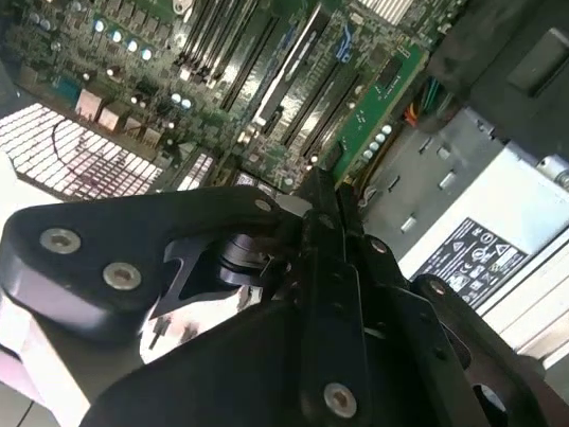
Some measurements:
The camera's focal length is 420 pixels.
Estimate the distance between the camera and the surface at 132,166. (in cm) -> 34.6
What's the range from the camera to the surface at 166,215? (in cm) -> 9.5
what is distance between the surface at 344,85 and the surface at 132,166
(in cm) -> 18.8
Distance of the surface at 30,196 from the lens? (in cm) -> 25.5
